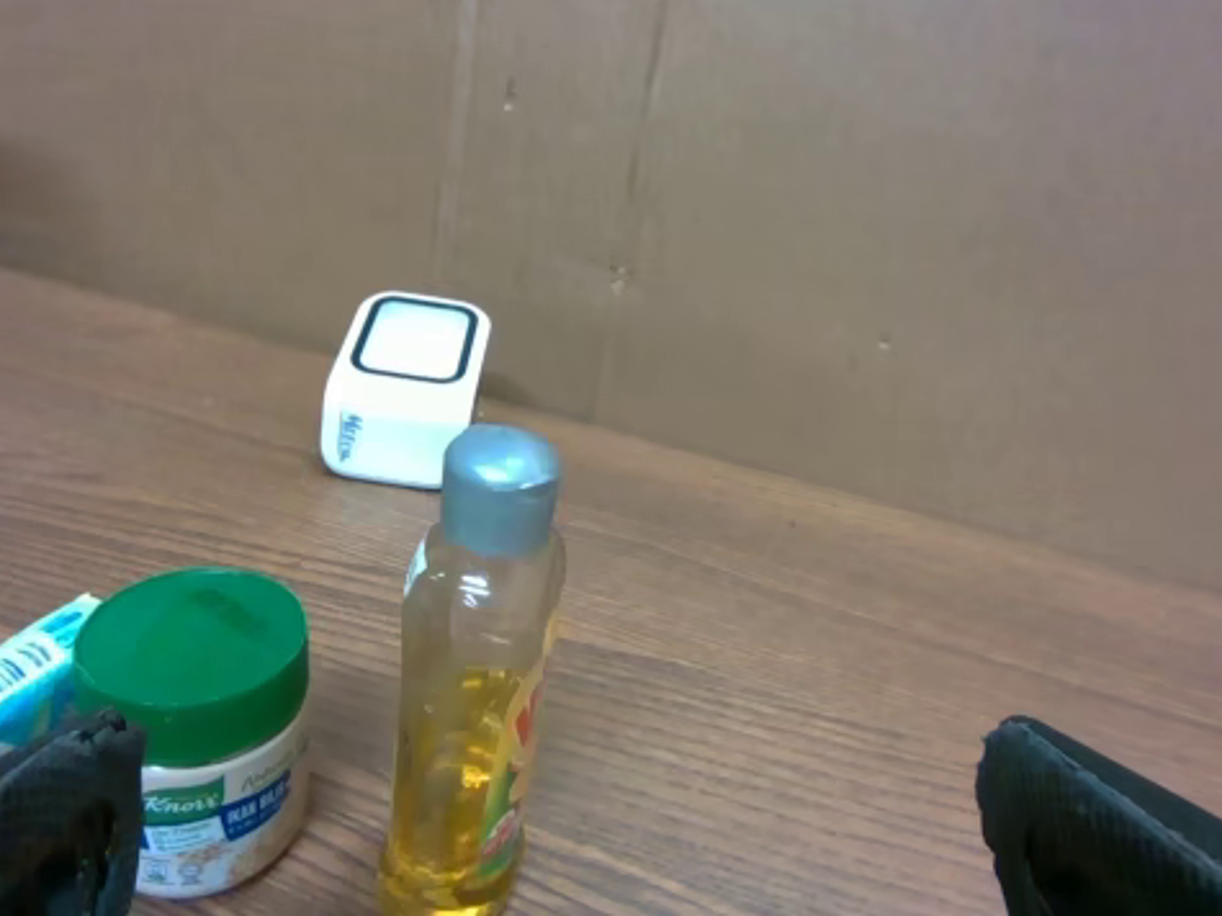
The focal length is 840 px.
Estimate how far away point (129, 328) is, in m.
0.687
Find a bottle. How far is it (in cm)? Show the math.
Location: (490, 567)
Opposite edges: (402, 663), (539, 684)
Size in the image = √((539 − 402)² + (684 − 663)²) = 139 px
Actual size ≈ 3.9 cm
Depth = focal length × actual size / size in the image = 840 × 3.9 / 139 = 23.6 cm
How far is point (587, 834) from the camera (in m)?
0.309
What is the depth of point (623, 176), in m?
0.588
